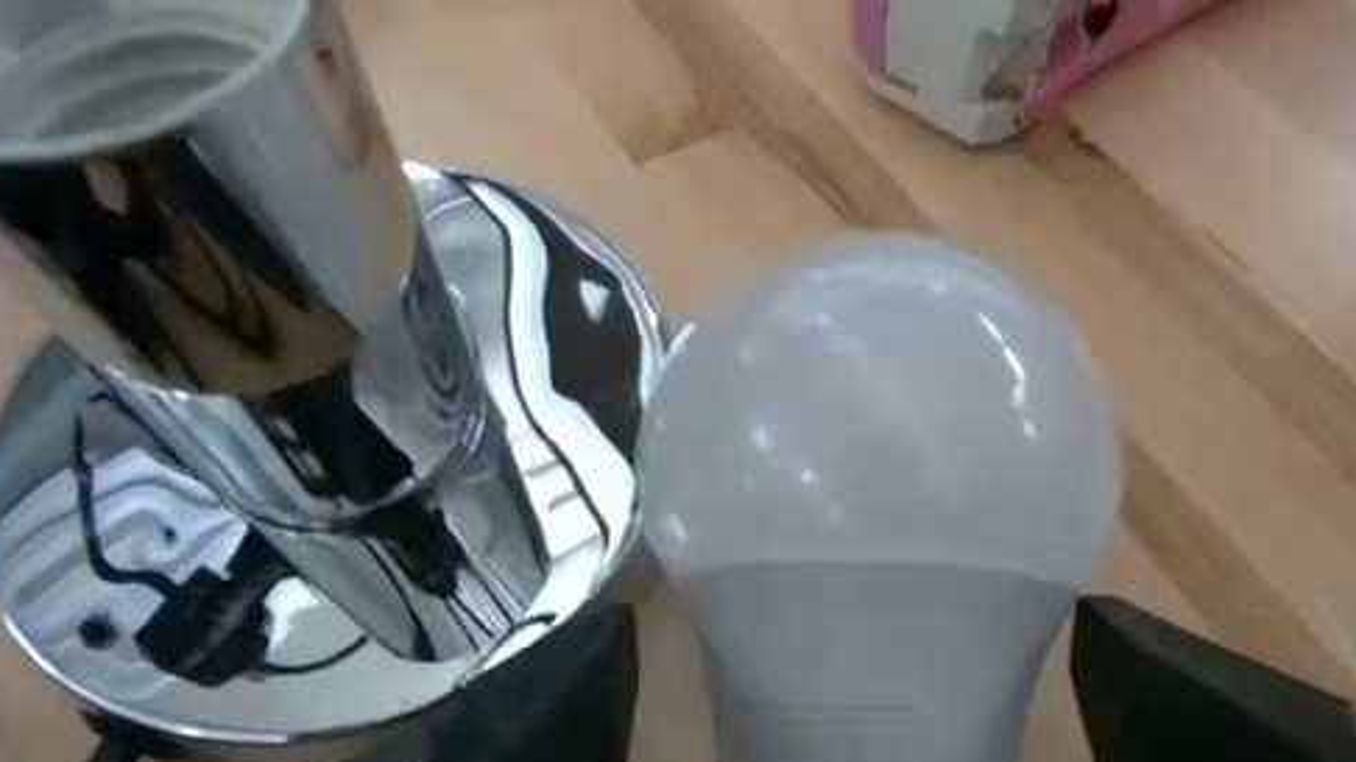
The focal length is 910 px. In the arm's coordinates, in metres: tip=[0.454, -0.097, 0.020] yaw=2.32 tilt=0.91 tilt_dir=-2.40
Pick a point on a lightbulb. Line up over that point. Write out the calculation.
Lightbulb: pixel (880, 478)
Going straight down, the gripper lands at: (867, 652)
Offset right in the picture ≈ 0.000 m
Offset up in the picture ≈ 0.010 m
Picture right, in the arm's axes = (cos(yaw), sin(yaw)) = (cos(2.32), sin(2.32)) = (-0.681, 0.732)
Picture up, in the arm's axes = (-sin(yaw), cos(yaw)) = (-0.732, -0.681)
Move = offset right × picture right + offset up × picture up = 0.000 × (-0.681, 0.732) + 0.010 × (-0.732, -0.681) = (-0.007, -0.007) m
Goal = tip + move = (0.454, -0.097) + (-0.007, -0.007) = (0.447, -0.104) m
Distance to move = √((-0.007)² + (-0.007)²) = 0.010 m
Lined up to begin with (within 0.02 m)? 0.010 < 0.02, so yes
